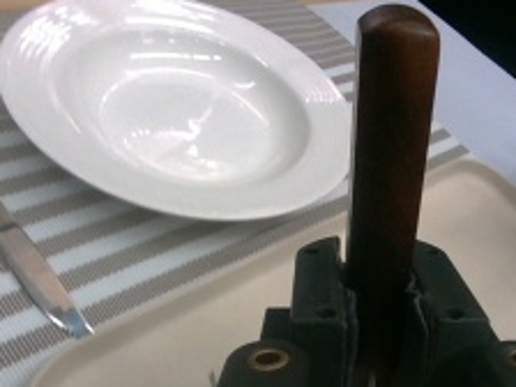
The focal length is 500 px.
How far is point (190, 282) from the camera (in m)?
0.265
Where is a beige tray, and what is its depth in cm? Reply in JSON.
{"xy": [132, 376], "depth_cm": 22.2}
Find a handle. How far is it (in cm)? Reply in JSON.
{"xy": [397, 31], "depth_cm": 7.0}
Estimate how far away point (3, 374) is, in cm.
20.7
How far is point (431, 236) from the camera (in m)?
0.354
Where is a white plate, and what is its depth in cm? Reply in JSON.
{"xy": [167, 97], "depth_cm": 33.6}
